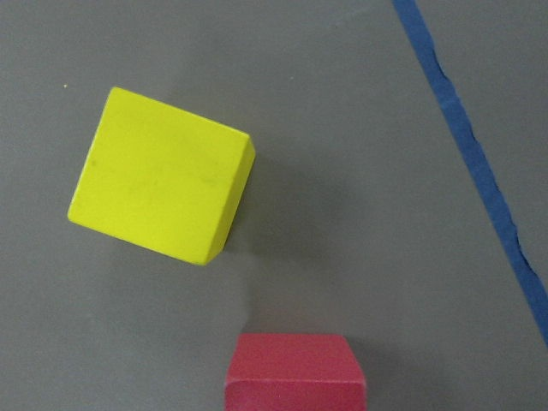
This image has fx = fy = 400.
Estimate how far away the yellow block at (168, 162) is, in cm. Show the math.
Real size ≈ 5.0 cm
Opposite edges: (139, 246), (187, 111)
Size in pixels = √((187 - 139)² + (246 - 111)²) = 143 px
Depth = focal length × real size / size in pixels = 400 × 5.0 / 143 = 14.0 cm
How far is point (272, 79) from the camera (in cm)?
18.7
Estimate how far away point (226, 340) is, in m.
0.189
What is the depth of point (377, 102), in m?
0.187
